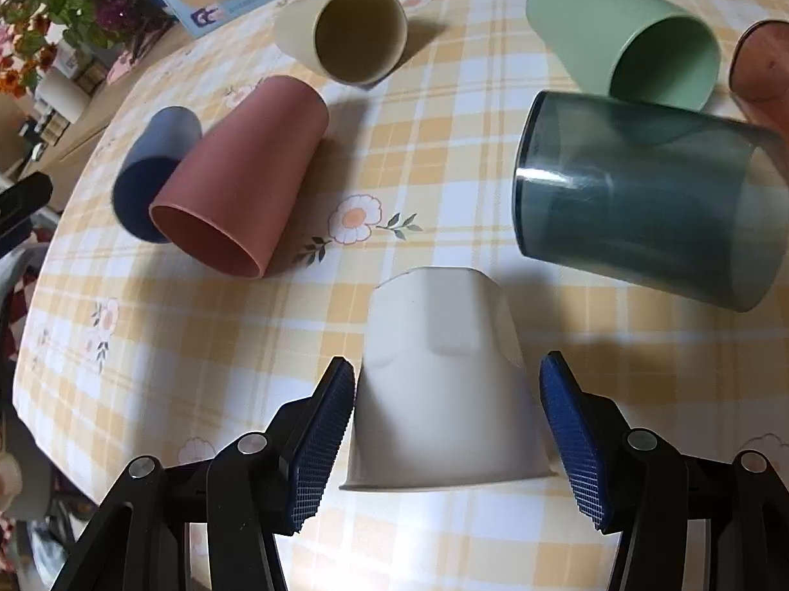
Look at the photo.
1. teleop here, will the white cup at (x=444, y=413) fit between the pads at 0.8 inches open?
No
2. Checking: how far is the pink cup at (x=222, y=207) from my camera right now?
6.0 inches
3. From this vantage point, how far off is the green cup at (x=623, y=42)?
5.0 inches
